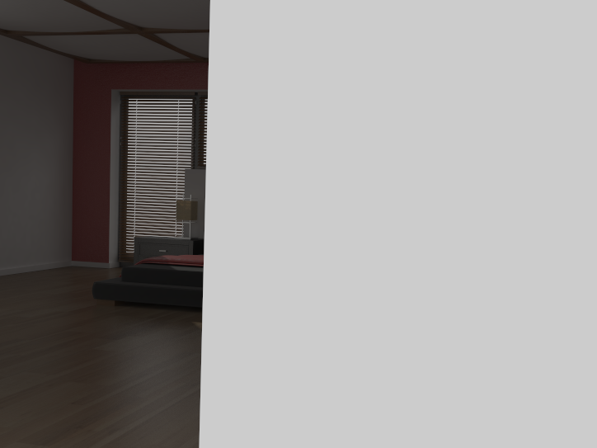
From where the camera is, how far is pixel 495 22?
1329 mm

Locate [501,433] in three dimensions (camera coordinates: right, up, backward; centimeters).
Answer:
(38, -39, -134)

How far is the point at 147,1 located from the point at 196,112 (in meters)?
3.11

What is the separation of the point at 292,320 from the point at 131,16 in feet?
16.9

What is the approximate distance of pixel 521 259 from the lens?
1.32 m

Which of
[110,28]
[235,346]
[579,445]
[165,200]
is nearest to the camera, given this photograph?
[579,445]

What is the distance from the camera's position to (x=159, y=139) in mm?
8755

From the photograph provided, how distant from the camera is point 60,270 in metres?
8.41

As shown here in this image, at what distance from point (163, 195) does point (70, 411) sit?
5.89 m

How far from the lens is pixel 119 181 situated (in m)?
8.95

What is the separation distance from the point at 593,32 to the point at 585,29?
2 cm

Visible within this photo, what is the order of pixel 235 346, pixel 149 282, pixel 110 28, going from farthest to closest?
pixel 110 28 > pixel 149 282 > pixel 235 346

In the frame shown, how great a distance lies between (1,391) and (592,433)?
282 centimetres

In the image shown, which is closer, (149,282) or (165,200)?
(149,282)

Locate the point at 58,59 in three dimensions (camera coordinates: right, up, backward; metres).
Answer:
(-2.73, 1.87, -8.56)

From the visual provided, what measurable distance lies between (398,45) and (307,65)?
0.59ft

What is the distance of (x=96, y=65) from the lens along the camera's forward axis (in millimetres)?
8759

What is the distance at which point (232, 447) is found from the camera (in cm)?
149

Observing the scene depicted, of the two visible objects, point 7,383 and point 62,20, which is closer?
point 7,383

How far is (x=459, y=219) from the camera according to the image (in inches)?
53.3

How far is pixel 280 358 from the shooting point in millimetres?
1460

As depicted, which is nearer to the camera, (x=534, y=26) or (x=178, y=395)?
(x=534, y=26)

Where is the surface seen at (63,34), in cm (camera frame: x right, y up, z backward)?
(-218, 176, -699)
